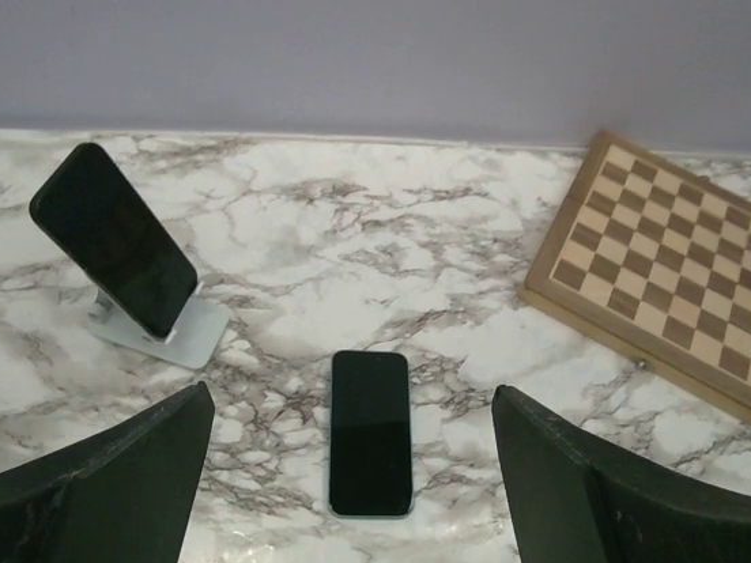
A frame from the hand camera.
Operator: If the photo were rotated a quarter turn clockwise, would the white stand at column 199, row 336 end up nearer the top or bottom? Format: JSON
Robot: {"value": "top"}
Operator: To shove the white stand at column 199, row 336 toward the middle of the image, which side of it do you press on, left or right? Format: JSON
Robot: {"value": "left"}
